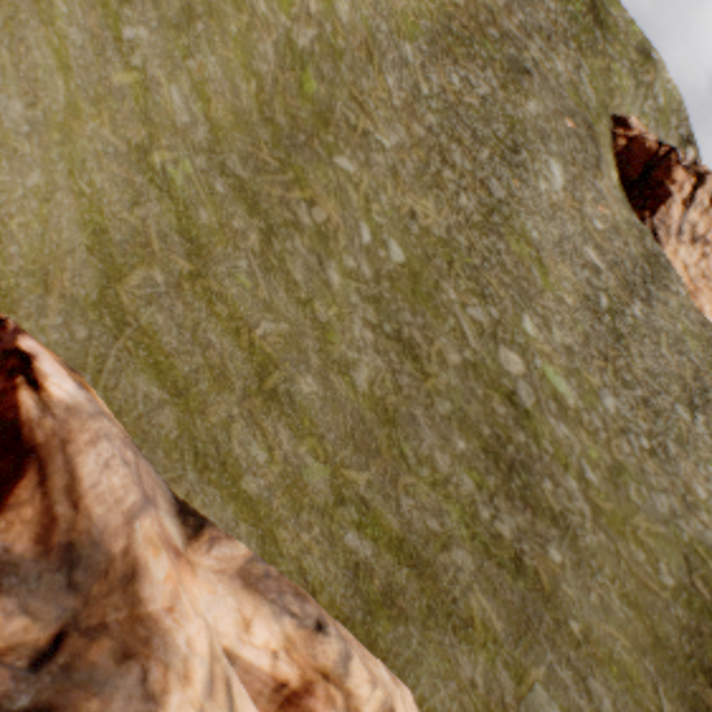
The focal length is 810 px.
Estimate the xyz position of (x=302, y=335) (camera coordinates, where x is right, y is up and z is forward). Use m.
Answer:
(-1.38, 0.56, 20.82)

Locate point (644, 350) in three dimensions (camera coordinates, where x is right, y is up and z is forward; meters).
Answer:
(13.83, 0.32, 39.05)

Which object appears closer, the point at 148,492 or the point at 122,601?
the point at 122,601

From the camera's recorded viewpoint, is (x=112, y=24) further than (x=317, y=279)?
No

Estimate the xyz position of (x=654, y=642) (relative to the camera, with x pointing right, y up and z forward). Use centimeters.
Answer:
(837, -798, 2318)

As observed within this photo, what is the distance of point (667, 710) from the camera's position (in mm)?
21229

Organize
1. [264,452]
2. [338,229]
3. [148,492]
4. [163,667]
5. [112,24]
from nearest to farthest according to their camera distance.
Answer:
[163,667], [148,492], [264,452], [112,24], [338,229]

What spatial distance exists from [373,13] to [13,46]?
22641 millimetres

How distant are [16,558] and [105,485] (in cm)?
138

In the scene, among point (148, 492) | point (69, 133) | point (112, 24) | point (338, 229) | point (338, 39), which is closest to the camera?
point (148, 492)

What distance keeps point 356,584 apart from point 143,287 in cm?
756

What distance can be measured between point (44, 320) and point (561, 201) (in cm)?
3275

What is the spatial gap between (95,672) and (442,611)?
10.8m

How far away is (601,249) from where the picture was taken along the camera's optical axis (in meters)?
43.8

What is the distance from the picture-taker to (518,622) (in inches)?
774

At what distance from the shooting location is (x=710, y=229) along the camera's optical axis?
55.9 meters

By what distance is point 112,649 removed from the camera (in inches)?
352

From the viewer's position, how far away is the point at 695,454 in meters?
34.8

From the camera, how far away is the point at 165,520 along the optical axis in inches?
431

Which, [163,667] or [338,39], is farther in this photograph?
[338,39]

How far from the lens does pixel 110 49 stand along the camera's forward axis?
18.1m

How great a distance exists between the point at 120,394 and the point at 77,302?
191cm

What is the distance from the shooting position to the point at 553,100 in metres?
49.5
